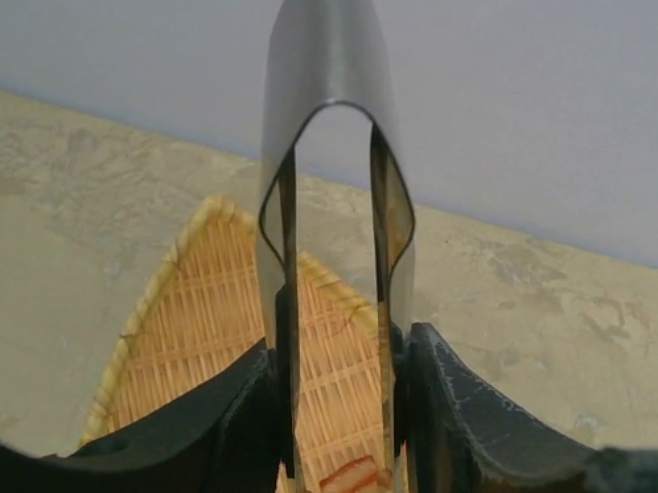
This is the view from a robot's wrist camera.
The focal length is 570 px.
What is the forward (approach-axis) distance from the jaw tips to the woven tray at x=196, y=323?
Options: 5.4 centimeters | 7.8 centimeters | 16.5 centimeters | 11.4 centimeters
11.4 centimeters
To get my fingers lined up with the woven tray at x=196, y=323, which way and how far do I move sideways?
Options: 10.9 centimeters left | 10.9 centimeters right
10.9 centimeters left
